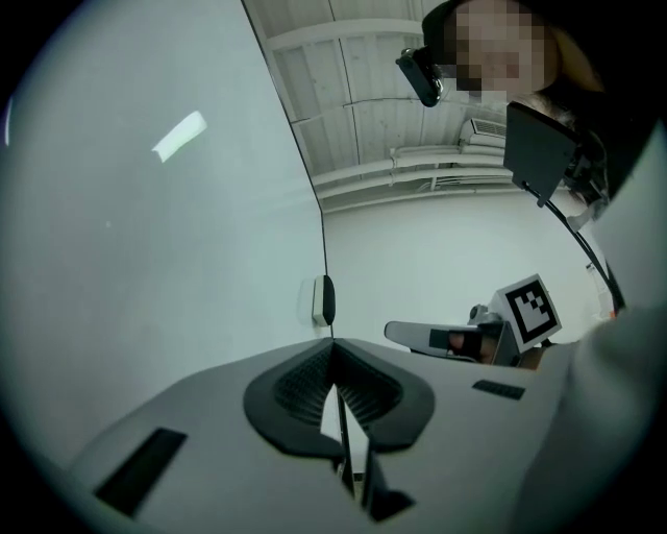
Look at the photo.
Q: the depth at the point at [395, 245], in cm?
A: 147.1 centimeters
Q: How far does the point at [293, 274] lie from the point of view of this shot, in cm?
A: 26.4 centimeters
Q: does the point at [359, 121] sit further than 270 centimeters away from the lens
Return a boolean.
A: false
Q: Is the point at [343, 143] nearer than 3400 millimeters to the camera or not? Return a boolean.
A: true
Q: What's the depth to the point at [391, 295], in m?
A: 1.274 meters
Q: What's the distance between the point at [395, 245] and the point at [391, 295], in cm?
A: 50.4 centimeters
